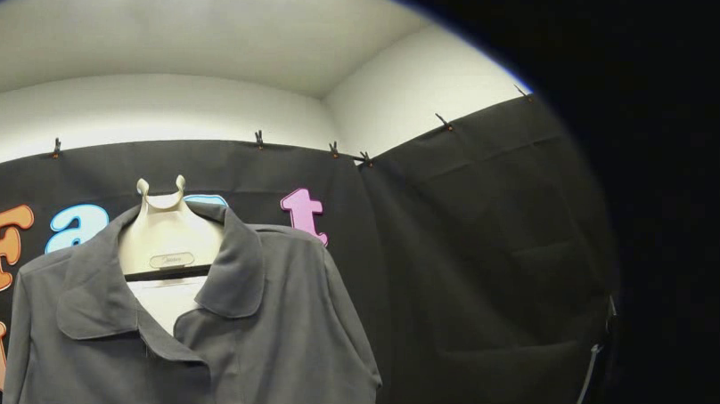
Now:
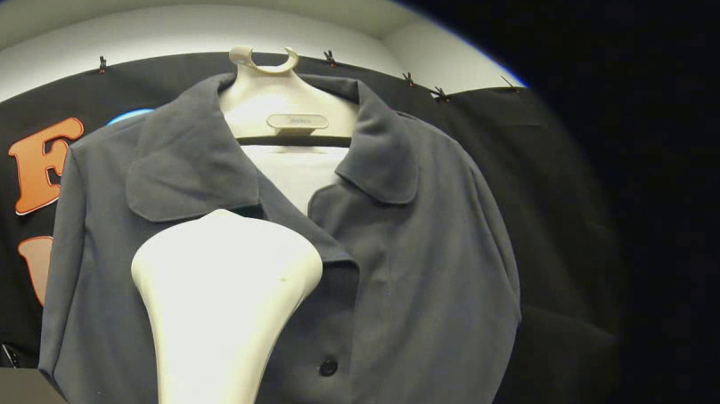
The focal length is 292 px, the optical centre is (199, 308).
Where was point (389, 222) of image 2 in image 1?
[238, 331]
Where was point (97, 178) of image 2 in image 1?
[38, 301]
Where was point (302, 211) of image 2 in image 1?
[169, 332]
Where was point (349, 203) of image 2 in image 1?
[202, 323]
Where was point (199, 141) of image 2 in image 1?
[101, 284]
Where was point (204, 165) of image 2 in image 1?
[104, 302]
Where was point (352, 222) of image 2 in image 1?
[206, 335]
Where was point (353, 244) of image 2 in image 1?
[207, 351]
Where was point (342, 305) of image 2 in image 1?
[203, 391]
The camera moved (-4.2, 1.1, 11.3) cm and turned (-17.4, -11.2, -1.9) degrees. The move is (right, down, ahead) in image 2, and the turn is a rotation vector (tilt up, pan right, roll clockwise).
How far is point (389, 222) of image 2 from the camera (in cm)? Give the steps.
In image 1: (238, 331)
Lens distortion: too large to triangulate
Depth by eye ≈ 17.2 cm
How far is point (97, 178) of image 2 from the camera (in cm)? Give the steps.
In image 1: (38, 301)
Lens distortion: too large to triangulate
Depth by eye ≈ 19.8 cm
